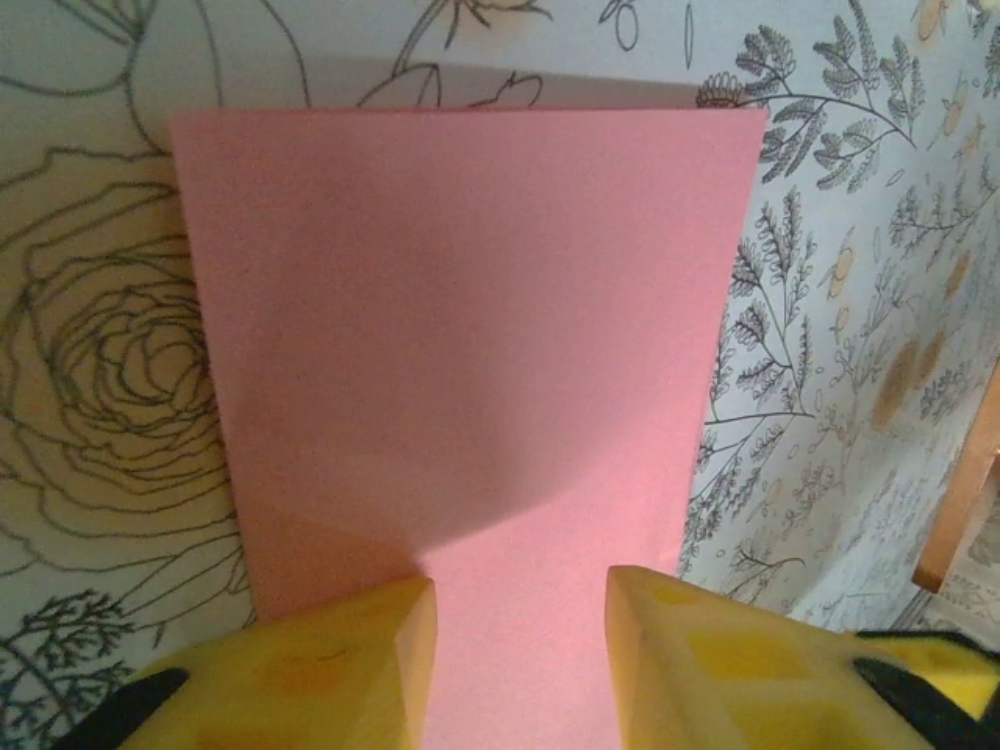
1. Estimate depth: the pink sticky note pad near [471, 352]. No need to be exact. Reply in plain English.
Its depth is about 8 cm.
